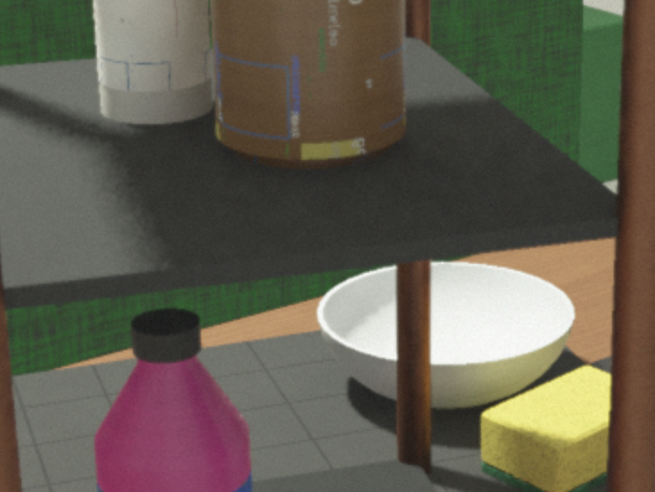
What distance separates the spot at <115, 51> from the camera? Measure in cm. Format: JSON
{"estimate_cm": 76.2}
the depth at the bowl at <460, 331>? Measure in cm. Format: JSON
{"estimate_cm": 116.5}
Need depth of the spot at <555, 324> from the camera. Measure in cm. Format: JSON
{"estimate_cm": 111.9}
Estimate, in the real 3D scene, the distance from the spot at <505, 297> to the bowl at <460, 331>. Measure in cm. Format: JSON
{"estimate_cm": 3.8}
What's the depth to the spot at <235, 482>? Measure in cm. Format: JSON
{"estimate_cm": 75.7}
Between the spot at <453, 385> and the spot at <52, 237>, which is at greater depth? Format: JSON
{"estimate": "spot at <453, 385>"}
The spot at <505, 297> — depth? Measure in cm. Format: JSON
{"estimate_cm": 116.1}
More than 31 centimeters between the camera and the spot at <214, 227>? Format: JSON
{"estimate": true}
